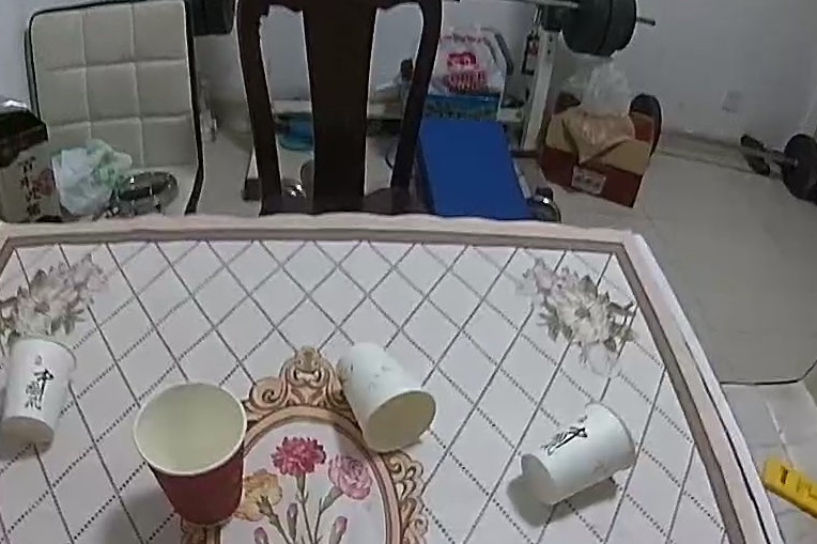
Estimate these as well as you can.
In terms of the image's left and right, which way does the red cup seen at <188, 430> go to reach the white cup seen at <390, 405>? Right
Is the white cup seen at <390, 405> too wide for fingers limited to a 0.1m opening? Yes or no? No
